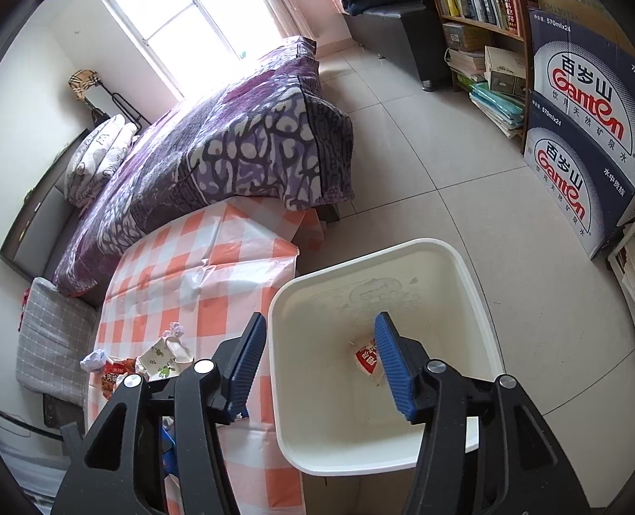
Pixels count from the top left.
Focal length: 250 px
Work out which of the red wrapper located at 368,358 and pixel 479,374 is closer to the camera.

Closer: pixel 479,374

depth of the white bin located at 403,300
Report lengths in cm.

Somewhere near 36.2 centimetres.

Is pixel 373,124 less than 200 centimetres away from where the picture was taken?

yep

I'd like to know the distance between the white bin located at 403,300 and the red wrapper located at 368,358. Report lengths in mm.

That's roughly 139 millimetres.

